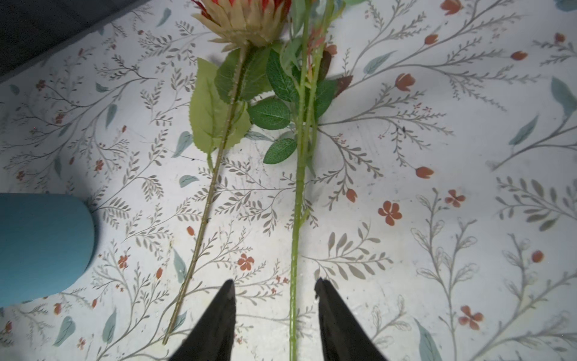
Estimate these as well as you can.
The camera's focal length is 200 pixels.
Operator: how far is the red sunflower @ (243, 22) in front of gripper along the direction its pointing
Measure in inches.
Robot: 5.2
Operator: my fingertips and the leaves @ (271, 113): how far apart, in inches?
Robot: 5.6
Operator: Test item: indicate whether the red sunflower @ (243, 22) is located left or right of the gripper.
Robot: left
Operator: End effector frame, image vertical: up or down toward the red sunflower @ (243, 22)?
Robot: up
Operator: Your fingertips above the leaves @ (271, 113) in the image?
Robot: no
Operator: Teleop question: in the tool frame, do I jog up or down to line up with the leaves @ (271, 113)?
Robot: up
